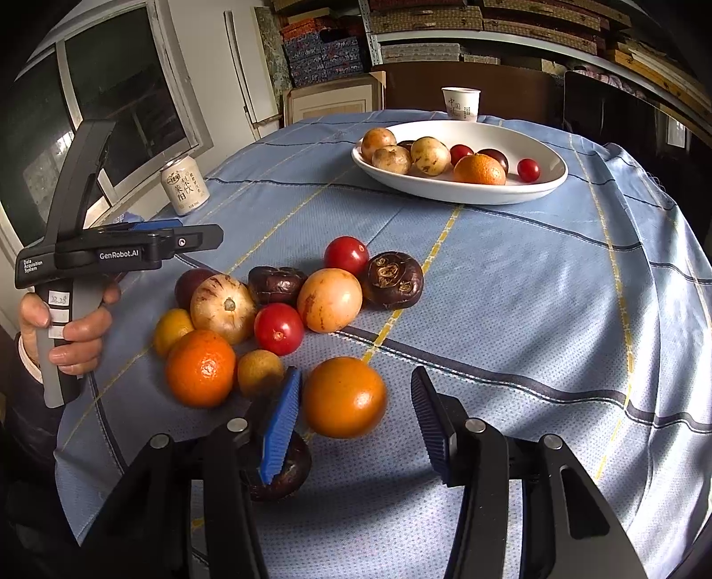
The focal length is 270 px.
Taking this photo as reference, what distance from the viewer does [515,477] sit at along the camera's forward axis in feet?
0.206

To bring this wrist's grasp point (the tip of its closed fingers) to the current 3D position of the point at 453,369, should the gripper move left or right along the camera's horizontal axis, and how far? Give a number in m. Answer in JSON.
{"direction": "right", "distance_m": 0.050}

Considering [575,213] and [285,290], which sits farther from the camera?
[575,213]

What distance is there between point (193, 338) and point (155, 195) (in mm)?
1300

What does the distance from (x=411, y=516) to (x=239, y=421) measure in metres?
0.077

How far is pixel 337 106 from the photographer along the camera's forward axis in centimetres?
118.8

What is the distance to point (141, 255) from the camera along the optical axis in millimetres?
121

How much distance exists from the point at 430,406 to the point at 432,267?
0.118 meters

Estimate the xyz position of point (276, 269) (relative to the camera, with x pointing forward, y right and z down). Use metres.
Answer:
(0.172, -0.053, -0.022)

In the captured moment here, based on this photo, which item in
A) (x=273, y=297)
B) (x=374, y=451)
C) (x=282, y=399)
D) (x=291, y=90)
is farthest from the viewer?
(x=291, y=90)

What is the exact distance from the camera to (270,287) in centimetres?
16.3

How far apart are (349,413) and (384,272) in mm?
90

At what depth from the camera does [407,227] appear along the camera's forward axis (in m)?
0.224

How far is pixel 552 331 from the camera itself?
13.7cm

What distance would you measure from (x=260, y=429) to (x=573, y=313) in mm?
188

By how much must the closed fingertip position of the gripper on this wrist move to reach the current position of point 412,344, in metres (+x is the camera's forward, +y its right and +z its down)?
(0.025, 0.030, -0.014)

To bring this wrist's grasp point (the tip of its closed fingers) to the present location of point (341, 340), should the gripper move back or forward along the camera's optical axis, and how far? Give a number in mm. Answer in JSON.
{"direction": "forward", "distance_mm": 34}

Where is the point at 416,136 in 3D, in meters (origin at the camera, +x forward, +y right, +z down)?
(0.347, 0.087, -0.249)

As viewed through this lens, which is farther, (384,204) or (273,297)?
(384,204)

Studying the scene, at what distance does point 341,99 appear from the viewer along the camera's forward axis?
1153mm

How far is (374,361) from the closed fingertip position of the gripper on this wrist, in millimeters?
23

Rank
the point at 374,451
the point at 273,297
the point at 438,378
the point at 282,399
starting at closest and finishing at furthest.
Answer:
the point at 282,399 < the point at 374,451 < the point at 438,378 < the point at 273,297

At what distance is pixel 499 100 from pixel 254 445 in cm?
139.8

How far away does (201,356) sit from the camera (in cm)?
12.4

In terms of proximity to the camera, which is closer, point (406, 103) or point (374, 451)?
point (374, 451)

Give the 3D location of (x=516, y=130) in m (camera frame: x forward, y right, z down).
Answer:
(0.394, 0.314, -0.344)

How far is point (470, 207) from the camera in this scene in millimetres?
232
